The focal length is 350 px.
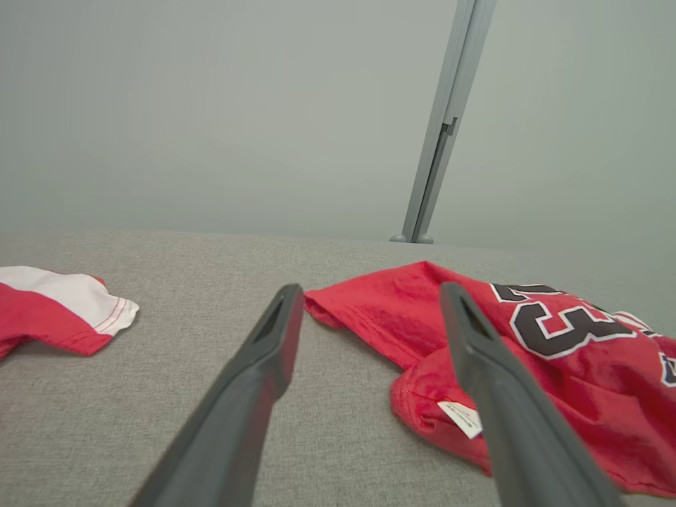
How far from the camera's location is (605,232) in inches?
33.31

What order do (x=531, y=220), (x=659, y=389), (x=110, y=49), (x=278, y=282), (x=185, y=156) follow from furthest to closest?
(x=531, y=220)
(x=185, y=156)
(x=110, y=49)
(x=278, y=282)
(x=659, y=389)

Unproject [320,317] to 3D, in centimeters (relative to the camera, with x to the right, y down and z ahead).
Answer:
(-1.5, 5.5, 29.9)

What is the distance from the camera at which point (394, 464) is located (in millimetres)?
207

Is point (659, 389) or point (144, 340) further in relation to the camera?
point (144, 340)

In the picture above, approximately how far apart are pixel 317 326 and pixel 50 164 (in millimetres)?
625

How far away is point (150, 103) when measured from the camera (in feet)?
2.000

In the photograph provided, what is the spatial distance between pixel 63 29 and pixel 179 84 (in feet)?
0.548

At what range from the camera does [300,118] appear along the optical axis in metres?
0.645

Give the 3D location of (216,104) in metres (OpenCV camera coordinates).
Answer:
(-0.204, -0.253, 0.621)

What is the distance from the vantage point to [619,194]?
791 millimetres

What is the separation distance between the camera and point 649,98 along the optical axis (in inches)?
26.42

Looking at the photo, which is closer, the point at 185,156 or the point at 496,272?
the point at 496,272

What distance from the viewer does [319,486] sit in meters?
0.194

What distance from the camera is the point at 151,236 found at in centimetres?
42.9

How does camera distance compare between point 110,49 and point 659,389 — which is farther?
point 110,49

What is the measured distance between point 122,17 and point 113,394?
56.7 cm

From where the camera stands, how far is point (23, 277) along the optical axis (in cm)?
31.1

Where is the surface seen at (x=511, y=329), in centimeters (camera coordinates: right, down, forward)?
(12.5, 5.5, 23.4)

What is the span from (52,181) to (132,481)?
2.163ft

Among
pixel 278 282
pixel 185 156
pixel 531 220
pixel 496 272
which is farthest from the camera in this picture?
pixel 531 220

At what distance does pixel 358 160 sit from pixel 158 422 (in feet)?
1.897

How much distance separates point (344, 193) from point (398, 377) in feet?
1.727
